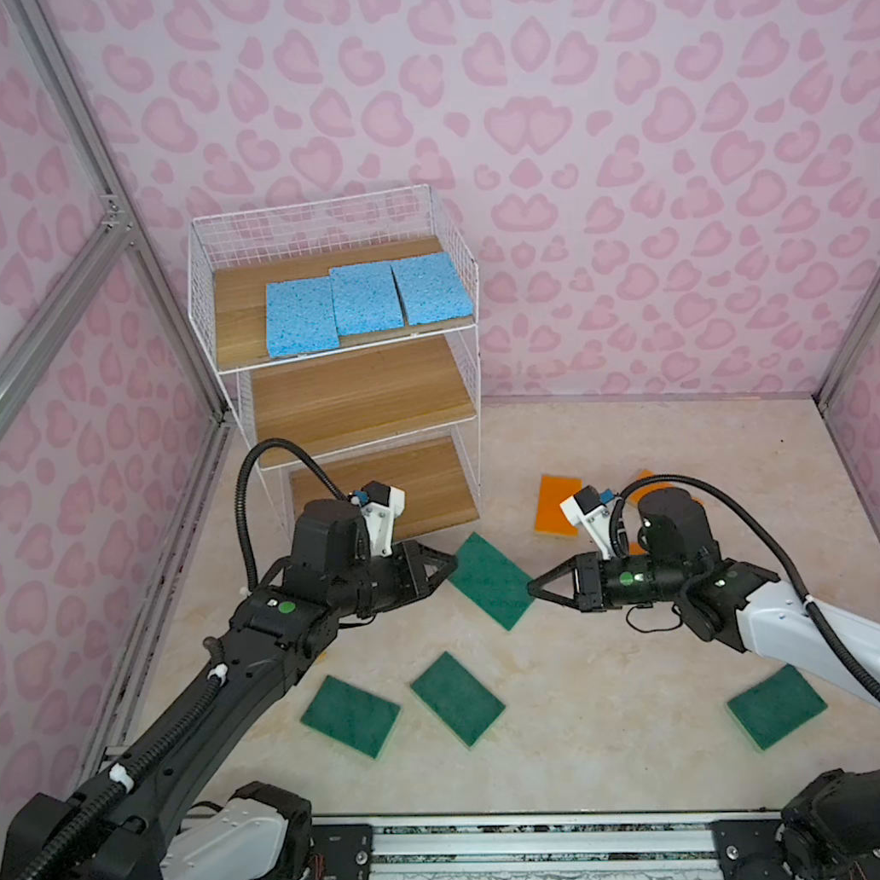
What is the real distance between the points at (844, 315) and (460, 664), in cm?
89.5
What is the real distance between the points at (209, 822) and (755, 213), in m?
1.05
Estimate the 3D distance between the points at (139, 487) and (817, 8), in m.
1.17
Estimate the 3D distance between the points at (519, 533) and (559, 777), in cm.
36.8
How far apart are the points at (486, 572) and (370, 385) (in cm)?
32.6
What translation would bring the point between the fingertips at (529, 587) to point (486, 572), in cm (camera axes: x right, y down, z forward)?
-5.3, -1.8, 0.7
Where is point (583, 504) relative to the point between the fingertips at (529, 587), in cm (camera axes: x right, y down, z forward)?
6.4, -10.5, -2.0
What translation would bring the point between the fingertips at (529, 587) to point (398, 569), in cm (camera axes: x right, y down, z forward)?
-15.0, -3.7, -7.5
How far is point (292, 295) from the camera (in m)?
0.75
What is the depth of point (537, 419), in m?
1.21
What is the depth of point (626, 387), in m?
1.26
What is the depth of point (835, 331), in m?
1.15
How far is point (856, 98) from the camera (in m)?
0.86
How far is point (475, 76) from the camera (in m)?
0.85
